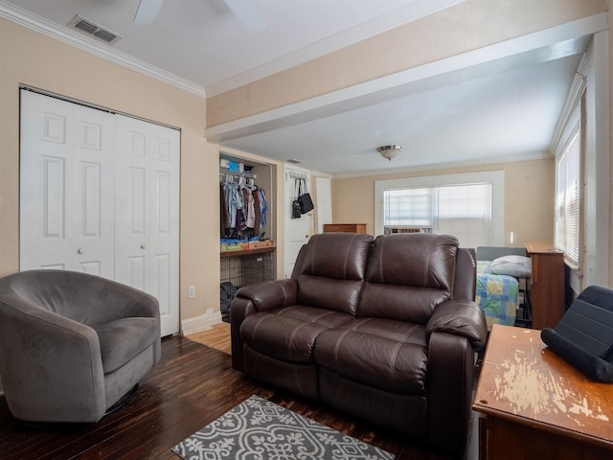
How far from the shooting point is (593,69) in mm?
1516

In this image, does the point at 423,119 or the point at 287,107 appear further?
the point at 423,119

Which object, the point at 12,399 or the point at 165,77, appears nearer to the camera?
the point at 12,399

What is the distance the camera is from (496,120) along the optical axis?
3.07 meters

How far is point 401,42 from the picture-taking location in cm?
198

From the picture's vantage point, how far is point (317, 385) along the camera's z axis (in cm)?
182

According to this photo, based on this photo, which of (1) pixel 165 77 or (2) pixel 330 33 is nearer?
(2) pixel 330 33

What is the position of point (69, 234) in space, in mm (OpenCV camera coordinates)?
(-1841, 33, 2311)

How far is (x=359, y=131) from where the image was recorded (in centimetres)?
347

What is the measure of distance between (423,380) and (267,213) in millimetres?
3631

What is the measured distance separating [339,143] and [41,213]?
3.12 metres

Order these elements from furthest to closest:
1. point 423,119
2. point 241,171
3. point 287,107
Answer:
point 241,171 > point 423,119 > point 287,107

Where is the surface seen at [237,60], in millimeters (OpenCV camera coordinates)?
(-605, -1474, 2594)

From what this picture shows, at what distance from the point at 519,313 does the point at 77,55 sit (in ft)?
16.6

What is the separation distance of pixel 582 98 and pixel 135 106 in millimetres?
3592

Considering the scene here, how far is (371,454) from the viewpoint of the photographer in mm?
1458

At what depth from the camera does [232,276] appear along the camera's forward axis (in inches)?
193

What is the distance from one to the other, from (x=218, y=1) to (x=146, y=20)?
0.52m

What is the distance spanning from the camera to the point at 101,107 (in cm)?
249

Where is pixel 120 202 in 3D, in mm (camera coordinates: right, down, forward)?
(-1641, -240, 2621)

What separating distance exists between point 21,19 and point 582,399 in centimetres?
347

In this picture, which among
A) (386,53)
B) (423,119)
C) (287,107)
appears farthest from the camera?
(423,119)

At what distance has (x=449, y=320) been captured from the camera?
5.09ft
